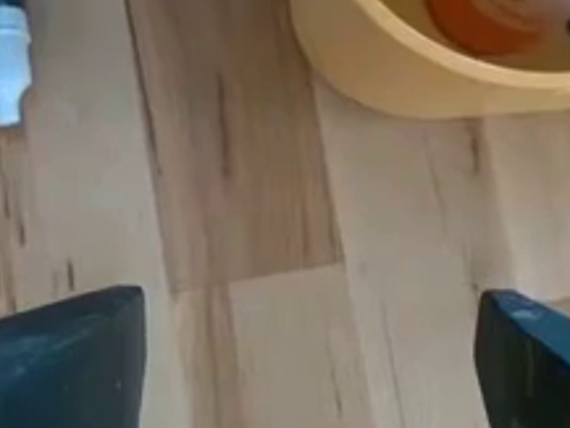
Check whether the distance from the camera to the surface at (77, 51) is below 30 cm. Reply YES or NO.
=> YES
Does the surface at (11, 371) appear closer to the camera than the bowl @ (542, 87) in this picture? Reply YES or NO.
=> YES
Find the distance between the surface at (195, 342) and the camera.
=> Around 20.4 cm.
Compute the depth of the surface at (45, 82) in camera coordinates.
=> The surface at (45, 82) sits about 20.3 cm away.
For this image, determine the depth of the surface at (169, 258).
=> Roughly 20.6 cm.
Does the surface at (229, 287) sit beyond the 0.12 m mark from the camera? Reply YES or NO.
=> YES
